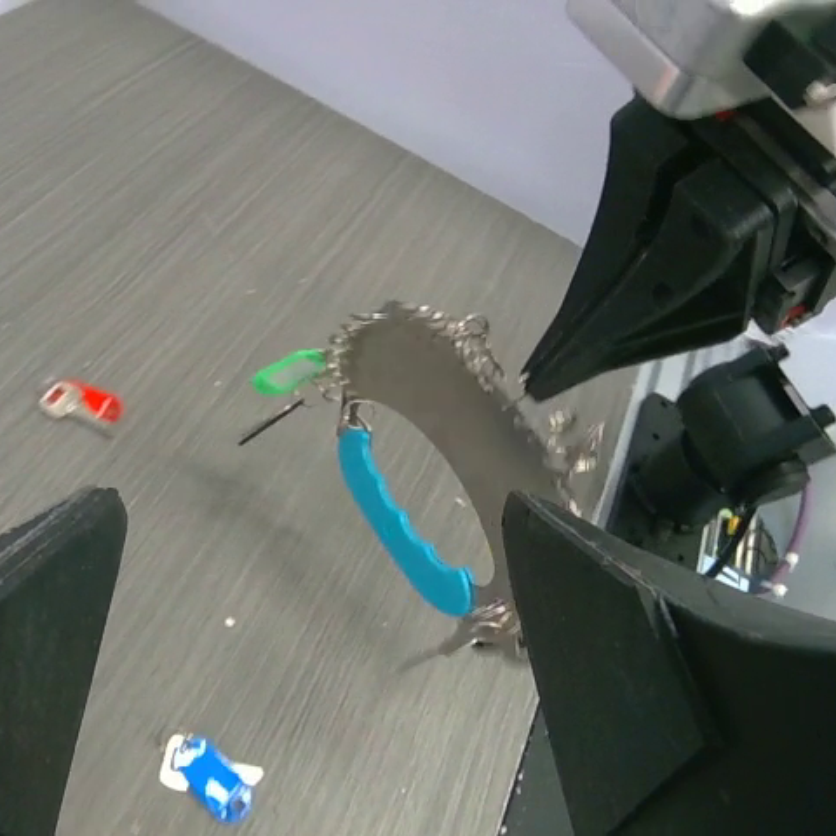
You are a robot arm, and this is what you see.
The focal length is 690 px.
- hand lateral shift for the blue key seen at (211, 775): Left: 5.7 cm
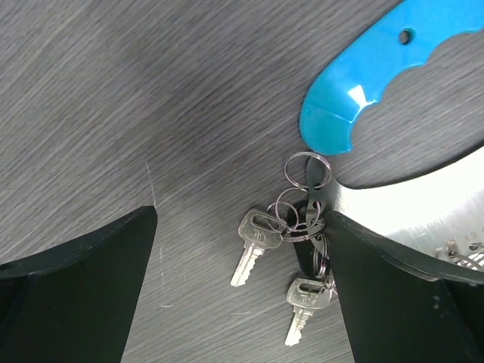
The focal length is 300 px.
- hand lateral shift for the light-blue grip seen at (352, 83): Right: 5.1 cm
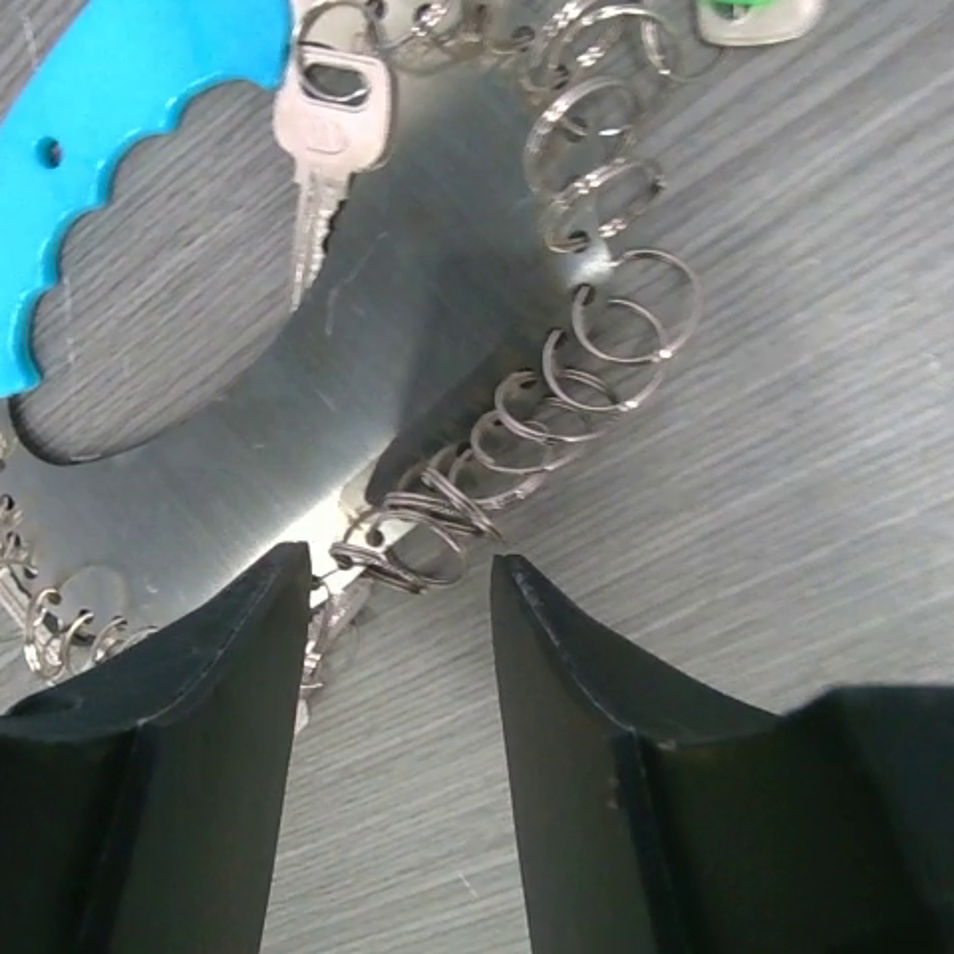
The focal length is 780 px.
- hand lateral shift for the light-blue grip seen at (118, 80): Left: 5.6 cm
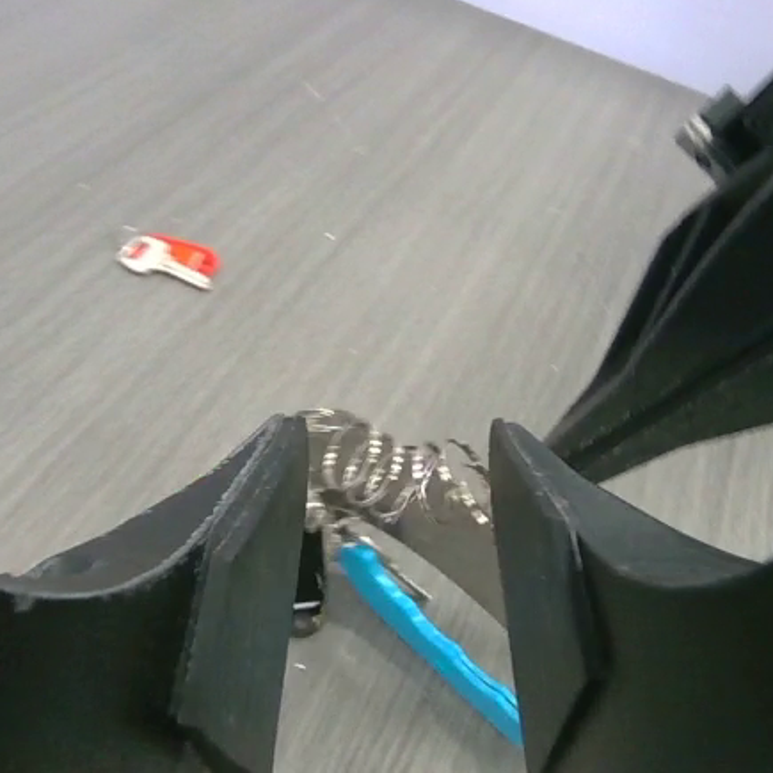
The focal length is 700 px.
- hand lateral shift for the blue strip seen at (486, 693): Right: 3.0 cm
